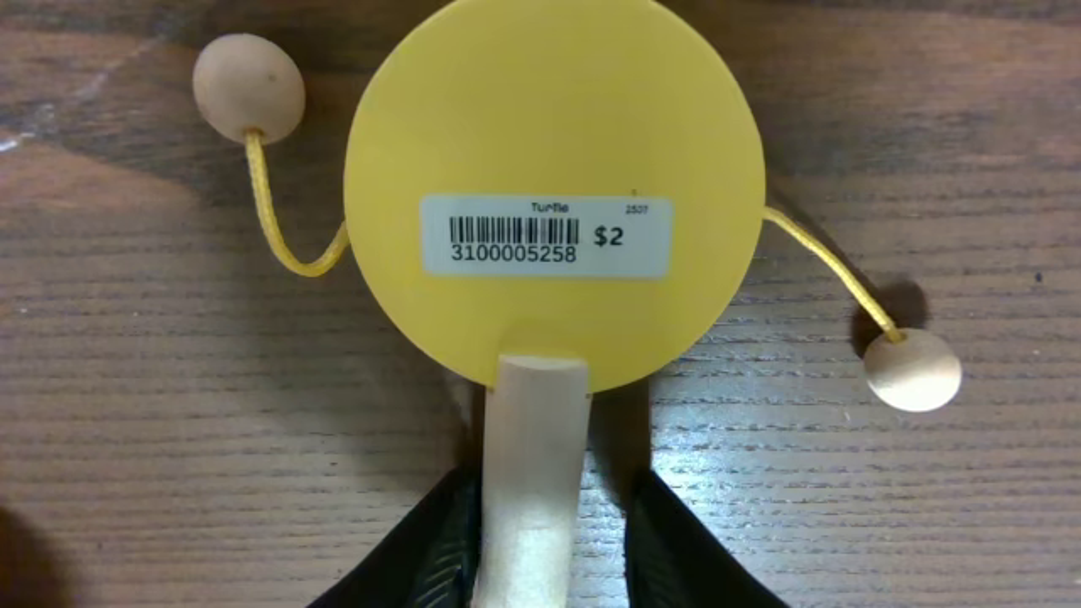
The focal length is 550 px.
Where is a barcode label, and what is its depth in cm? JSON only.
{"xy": [512, 235], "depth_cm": 6.4}
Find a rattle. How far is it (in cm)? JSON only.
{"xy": [558, 210], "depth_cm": 6.3}
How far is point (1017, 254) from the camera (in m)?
0.078
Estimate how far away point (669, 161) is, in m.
0.062
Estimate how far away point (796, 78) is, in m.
0.068
